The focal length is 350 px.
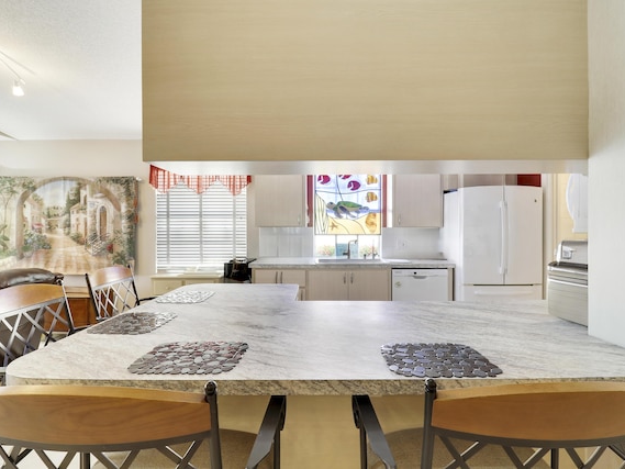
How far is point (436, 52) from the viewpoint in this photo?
121 centimetres

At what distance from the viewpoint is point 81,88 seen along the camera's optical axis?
11.5 feet

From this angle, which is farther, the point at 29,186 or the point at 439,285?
the point at 29,186

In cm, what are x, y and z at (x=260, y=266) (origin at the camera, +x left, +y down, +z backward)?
(58, 36, -392)

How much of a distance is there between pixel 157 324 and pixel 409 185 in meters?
3.43

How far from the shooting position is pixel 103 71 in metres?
3.19

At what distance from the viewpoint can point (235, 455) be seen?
97 centimetres

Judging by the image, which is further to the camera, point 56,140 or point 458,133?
point 56,140

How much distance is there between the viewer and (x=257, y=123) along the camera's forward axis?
124 centimetres

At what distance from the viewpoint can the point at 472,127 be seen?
4.01 ft

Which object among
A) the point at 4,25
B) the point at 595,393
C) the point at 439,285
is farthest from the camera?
the point at 439,285

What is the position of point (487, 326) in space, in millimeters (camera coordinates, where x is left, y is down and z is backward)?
(-679, 358, -1350)

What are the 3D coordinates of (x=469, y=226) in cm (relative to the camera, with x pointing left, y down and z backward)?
(-165, -8, -365)

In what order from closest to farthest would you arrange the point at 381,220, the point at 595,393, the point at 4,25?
1. the point at 595,393
2. the point at 4,25
3. the point at 381,220

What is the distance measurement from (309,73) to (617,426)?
1219 millimetres

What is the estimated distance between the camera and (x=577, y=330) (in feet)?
4.20

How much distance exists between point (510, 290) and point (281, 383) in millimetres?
3467

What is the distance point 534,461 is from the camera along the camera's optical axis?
0.68m

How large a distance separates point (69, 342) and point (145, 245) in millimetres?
3876

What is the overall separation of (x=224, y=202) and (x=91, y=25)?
8.22ft

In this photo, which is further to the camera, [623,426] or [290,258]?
[290,258]

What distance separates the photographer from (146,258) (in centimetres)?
478

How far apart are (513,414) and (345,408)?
781 millimetres
